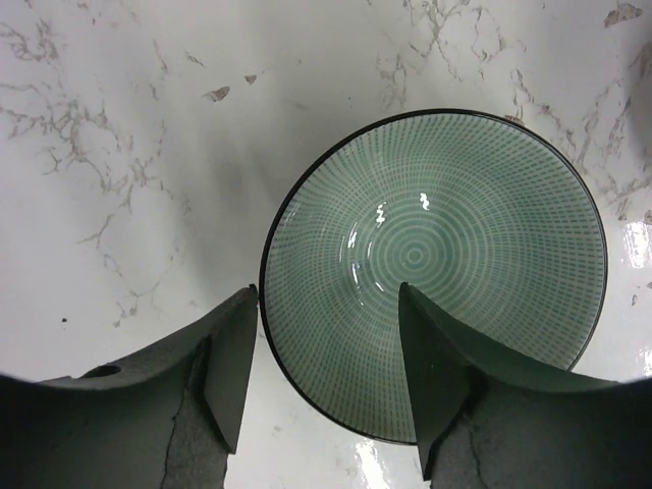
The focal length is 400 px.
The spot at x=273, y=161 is 0.0cm above the countertop.
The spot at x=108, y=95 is 0.0cm above the countertop.
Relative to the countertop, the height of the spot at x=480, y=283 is 2.1cm.
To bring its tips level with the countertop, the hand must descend 3.5cm.
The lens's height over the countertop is 17.7cm.
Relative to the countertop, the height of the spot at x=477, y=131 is 5.4cm.
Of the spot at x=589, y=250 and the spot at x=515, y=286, the spot at x=515, y=286 is lower.
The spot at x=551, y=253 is 4.3cm above the countertop.
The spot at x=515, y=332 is 3.9cm above the countertop.
